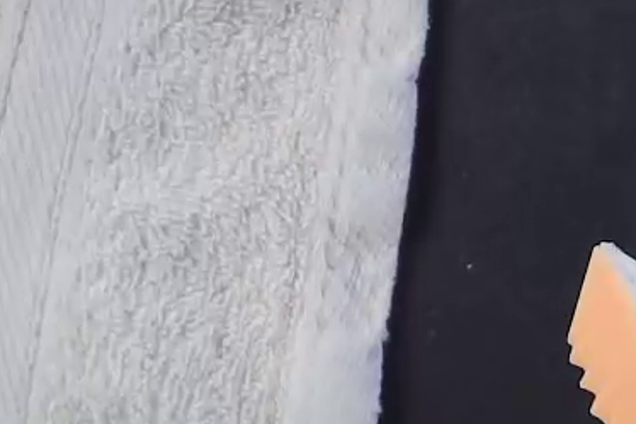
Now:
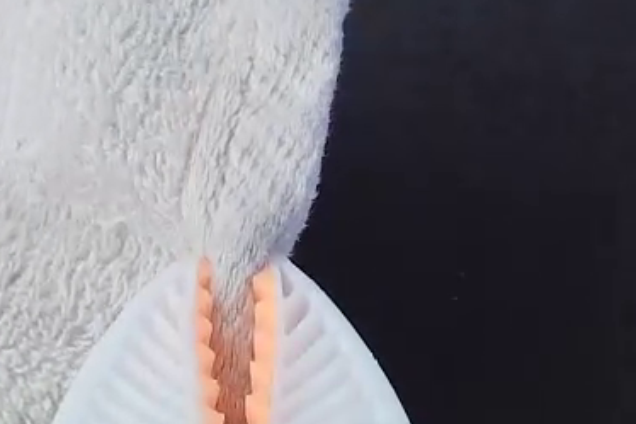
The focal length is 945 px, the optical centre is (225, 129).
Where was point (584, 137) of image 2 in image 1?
[593, 109]
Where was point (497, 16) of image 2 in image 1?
out of view
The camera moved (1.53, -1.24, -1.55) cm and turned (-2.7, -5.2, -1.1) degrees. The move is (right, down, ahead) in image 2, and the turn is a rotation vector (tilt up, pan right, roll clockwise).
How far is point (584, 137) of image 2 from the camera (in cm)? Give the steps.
Same point in image 1: (593, 109)
Lens distortion: too large to triangulate
Depth ≈ 18.7 cm
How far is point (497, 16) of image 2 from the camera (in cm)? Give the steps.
Same point in image 1: out of view, so can't triangulate
Depth ≈ 19.8 cm
